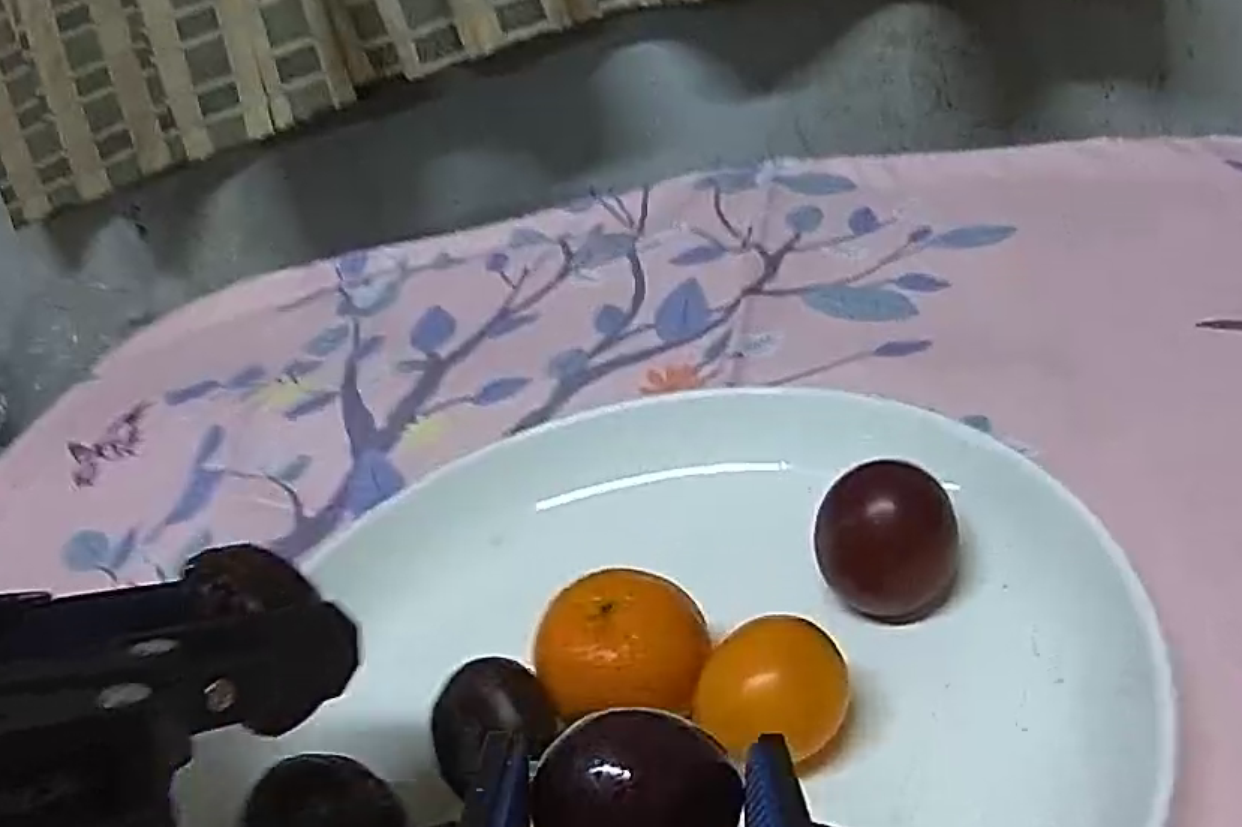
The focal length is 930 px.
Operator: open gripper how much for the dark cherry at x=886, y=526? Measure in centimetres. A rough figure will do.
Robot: 4 cm
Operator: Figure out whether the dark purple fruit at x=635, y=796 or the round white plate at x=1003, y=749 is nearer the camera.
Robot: the dark purple fruit
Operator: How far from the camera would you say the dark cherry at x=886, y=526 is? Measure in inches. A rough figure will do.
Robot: 9 in
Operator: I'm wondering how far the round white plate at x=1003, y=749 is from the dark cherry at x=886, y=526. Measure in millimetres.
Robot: 64 mm
